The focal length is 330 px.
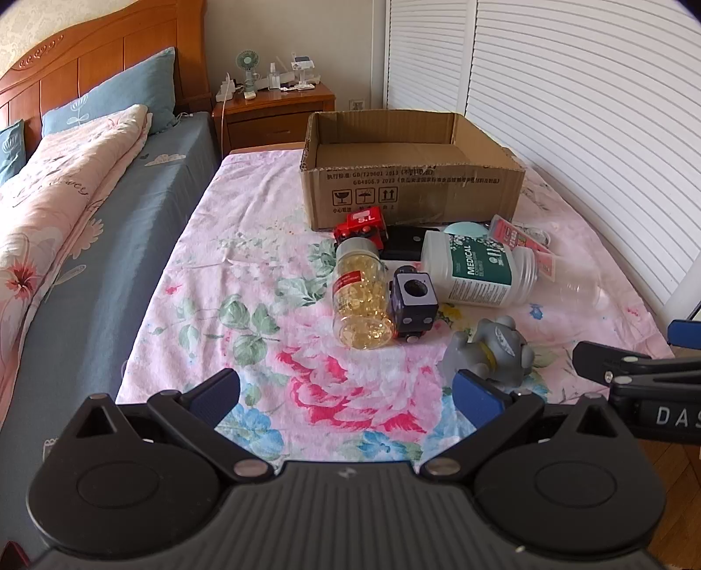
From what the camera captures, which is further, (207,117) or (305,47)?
(305,47)

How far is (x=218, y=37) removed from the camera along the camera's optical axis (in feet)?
3.416

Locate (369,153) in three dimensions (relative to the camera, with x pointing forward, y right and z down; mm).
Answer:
(480, 34, -220)

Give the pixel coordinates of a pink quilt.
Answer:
(57, 210)

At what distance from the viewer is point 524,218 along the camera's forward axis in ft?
1.256

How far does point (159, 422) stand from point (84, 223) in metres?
0.754

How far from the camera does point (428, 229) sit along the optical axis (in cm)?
35.0

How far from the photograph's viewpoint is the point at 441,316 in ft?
0.901

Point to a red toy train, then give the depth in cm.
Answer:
(361,228), 31.6 cm

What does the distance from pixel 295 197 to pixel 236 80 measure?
3.932 feet

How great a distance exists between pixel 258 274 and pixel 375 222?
0.411 feet

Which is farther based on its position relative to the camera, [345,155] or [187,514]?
[345,155]

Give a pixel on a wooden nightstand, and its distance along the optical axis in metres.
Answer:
[275, 110], 1.065 metres

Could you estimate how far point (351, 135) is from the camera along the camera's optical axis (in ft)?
1.656

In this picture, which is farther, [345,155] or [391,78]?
[391,78]

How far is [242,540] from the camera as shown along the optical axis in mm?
39

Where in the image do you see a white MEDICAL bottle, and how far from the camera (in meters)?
[478,271], 0.255 meters

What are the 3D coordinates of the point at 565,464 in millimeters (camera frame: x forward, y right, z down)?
(52, 47, 37)

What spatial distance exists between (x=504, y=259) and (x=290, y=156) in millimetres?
393

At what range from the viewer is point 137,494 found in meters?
0.044

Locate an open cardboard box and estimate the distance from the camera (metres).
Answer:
(412, 192), 0.329 metres

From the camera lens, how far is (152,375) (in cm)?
23.6
